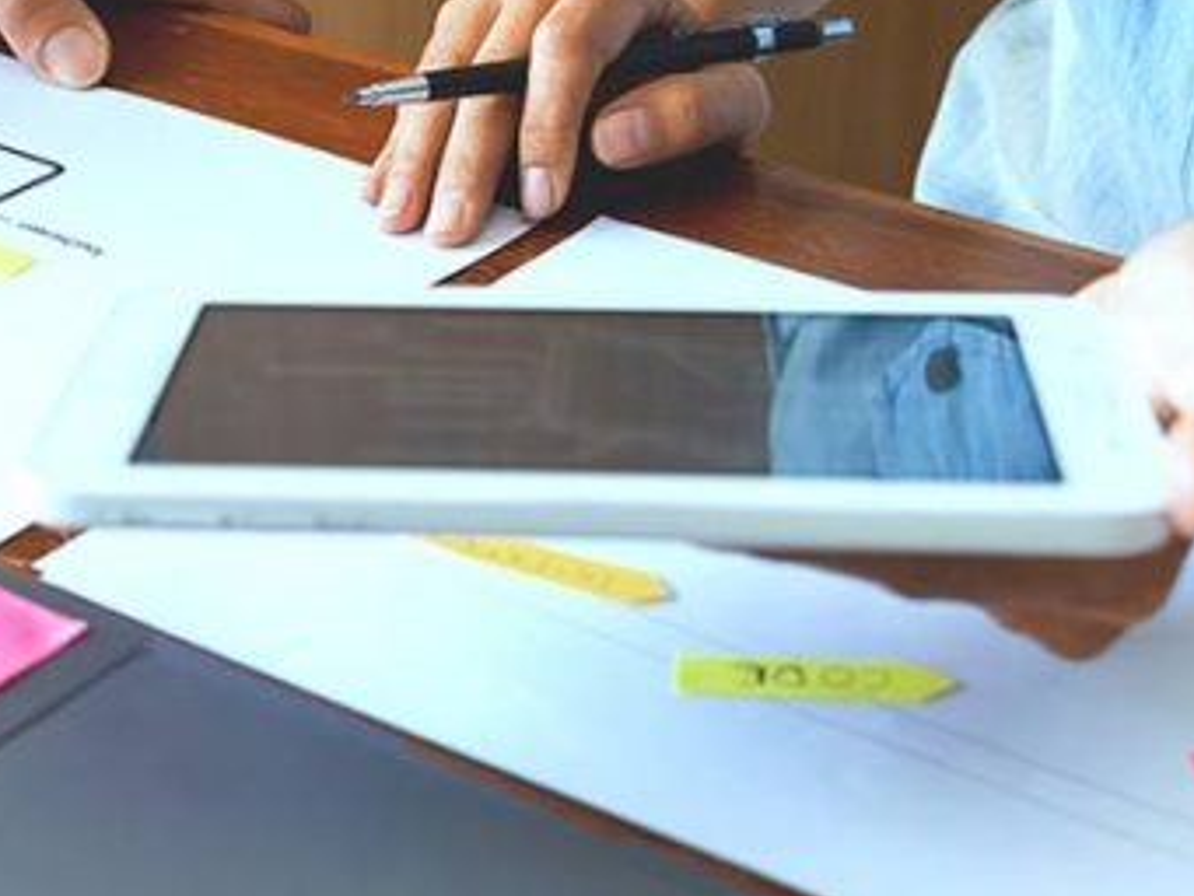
**Quick one: depth of the black pen @ (625,61)?
A) 76.1 centimetres
B) 43.2 centimetres**
A

**The white tablet @ (614,425) or the yellow sticky note @ (807,677): which one's larger?
A) the white tablet
B) the yellow sticky note**
A

